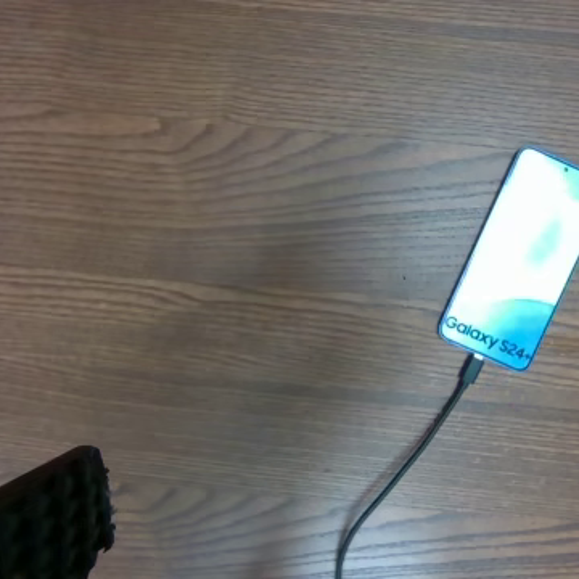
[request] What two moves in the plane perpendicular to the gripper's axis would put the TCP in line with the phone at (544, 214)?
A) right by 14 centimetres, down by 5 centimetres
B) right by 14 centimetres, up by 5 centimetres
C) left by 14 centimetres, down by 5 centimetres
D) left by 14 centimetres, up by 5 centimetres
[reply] A) right by 14 centimetres, down by 5 centimetres
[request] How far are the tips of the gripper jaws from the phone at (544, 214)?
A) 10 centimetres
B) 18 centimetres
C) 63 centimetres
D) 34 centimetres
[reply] D) 34 centimetres
